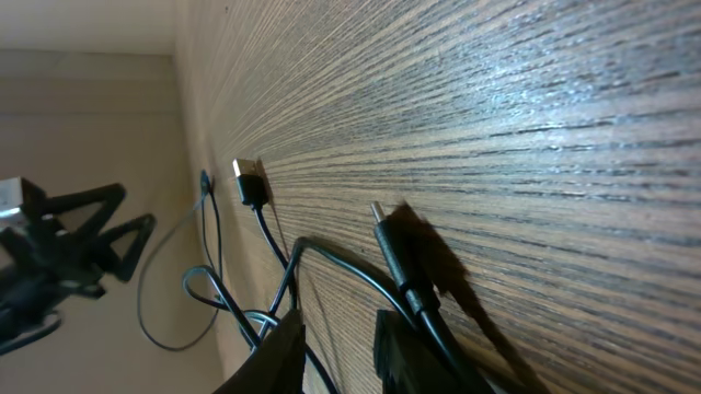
[request] Would the gripper still be short of the plug @ (249,181) after advancing 200 mm in the direction it points?
[reply] no
[request] left or right to line up w/ the plug @ (249,181)?
[reply] left
